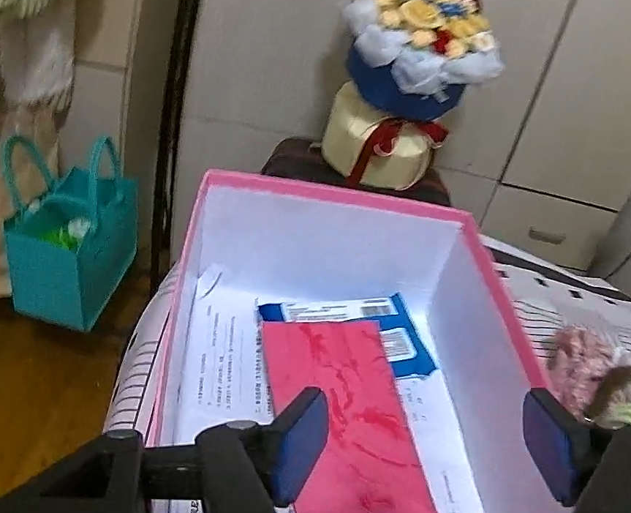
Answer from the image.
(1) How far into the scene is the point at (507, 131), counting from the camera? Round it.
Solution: 43 inches
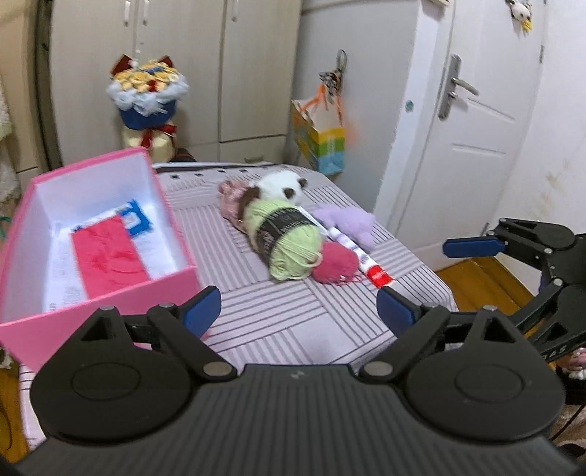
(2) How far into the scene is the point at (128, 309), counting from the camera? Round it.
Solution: 7 inches
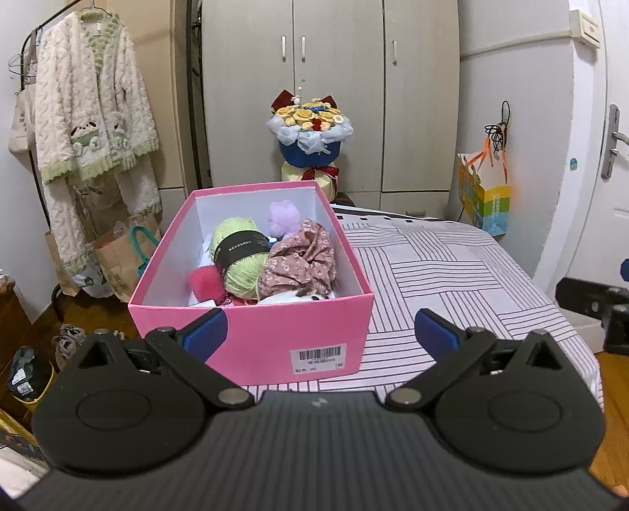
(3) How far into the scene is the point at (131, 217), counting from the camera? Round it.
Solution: 43 inches
